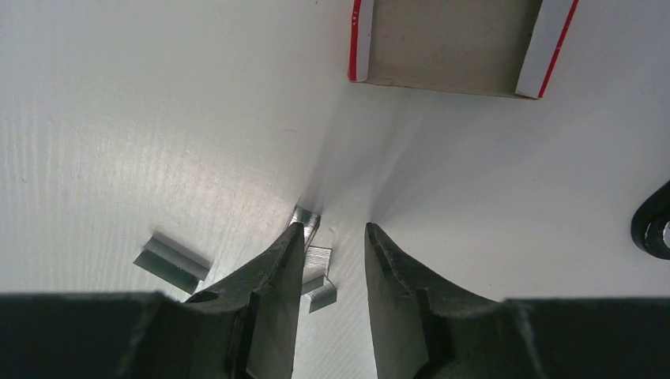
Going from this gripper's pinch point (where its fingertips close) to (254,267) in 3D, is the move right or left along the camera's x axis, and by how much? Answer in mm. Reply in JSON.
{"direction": "left", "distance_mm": 21}

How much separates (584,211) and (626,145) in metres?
0.031

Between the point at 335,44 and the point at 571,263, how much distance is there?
149 millimetres

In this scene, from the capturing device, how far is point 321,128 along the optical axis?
13.4 centimetres

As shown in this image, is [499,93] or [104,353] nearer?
[104,353]

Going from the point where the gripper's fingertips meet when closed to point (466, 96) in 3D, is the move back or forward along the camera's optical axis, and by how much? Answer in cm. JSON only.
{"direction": "back", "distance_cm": 2.2}

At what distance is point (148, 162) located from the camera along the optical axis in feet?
0.467

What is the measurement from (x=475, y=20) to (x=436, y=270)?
0.110 metres

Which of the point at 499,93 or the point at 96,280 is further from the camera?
the point at 96,280

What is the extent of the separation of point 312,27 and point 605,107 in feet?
0.373

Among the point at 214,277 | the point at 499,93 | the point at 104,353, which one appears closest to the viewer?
the point at 104,353

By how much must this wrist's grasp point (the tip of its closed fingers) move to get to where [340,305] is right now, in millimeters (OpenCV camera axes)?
(3, 43, 29)

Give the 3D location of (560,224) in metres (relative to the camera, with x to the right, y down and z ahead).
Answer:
(0.100, 0.016, 0.152)

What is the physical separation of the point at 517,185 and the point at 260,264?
0.112 meters

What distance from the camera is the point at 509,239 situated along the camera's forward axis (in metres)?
0.157

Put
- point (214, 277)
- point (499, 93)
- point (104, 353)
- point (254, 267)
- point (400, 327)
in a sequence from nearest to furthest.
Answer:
point (104, 353)
point (400, 327)
point (254, 267)
point (499, 93)
point (214, 277)

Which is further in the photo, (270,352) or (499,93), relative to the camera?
(499,93)

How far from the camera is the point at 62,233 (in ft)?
0.528

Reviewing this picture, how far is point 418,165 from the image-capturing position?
14.0 cm

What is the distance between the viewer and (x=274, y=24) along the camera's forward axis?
11.7cm

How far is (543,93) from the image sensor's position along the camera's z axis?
11.5 cm

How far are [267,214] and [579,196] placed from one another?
13.7 centimetres

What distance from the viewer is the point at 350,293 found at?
17.4 cm

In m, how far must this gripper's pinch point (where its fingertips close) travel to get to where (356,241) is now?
0.016

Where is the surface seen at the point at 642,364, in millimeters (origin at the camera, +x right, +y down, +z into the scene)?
(27, 16, 30)

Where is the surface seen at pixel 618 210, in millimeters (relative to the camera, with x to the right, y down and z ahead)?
(124, 9, 148)

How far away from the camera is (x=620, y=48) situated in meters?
0.118
